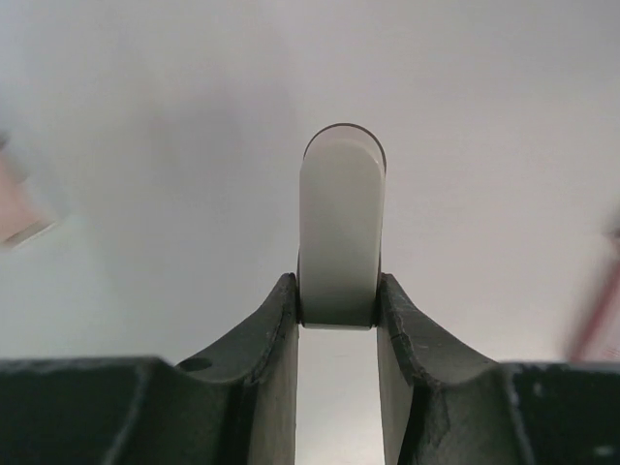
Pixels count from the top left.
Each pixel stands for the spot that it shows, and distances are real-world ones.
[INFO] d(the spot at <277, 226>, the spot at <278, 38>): 11.0 cm.
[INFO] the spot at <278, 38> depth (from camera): 24.4 cm.
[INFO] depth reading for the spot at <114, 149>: 23.7 cm.
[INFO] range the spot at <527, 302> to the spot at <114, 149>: 24.5 cm.
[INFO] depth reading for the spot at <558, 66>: 24.1 cm.
